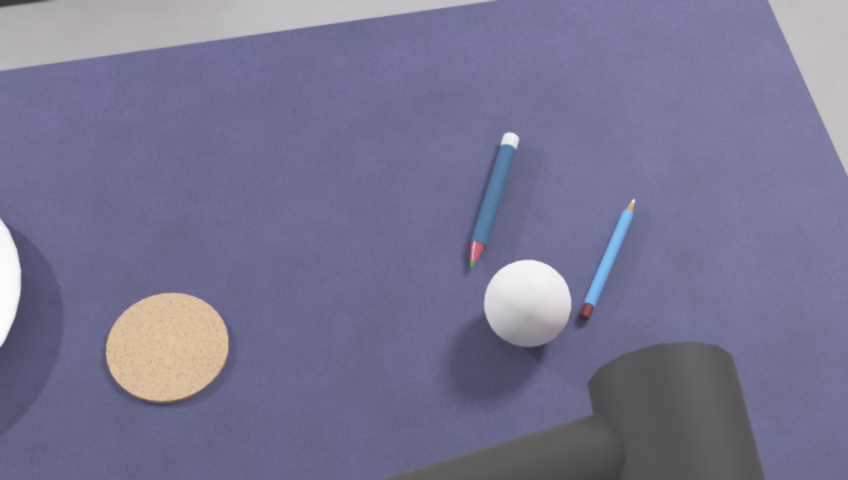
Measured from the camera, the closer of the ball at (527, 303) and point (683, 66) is the ball at (527, 303).
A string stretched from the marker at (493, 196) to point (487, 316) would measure 12.5 cm.
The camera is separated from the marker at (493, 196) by 112.3 cm.
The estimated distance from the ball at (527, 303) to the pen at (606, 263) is 11.2 cm.
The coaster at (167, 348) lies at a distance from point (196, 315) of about 3.5 cm.
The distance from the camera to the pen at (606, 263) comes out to 109.7 cm.
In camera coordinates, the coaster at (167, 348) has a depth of 105.1 cm.
